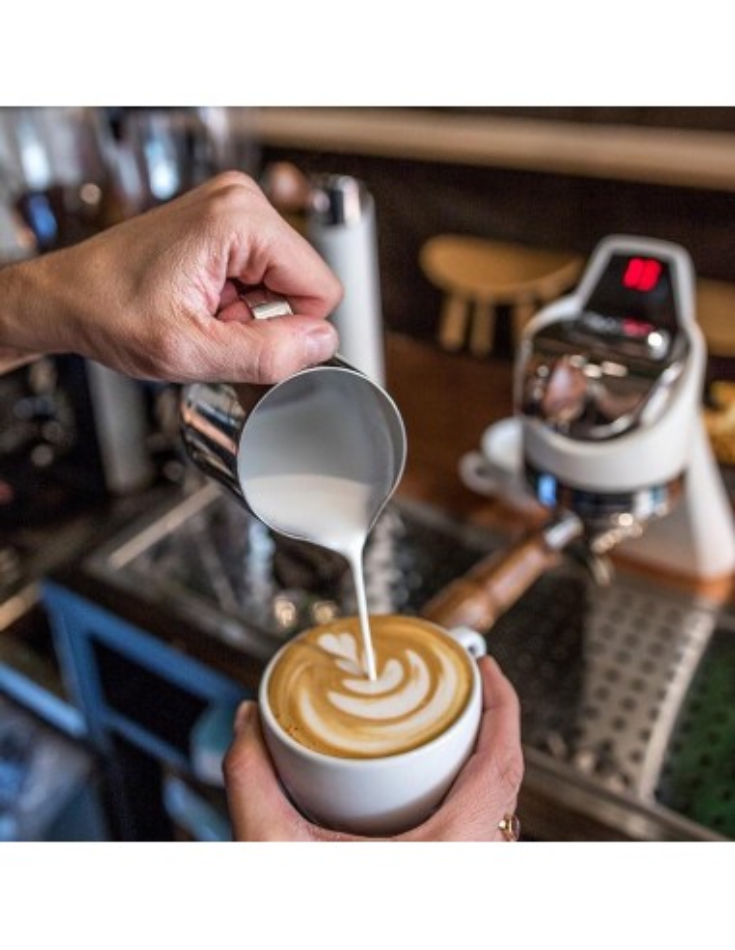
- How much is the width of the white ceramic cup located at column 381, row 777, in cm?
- It measures about 9.4 centimetres.
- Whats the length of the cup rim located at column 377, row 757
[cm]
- It measures roughly 9.5 centimetres.
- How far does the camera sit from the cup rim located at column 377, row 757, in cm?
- That's 67.8 centimetres.
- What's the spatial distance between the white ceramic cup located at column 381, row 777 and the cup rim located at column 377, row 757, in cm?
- I get 0.9 centimetres.
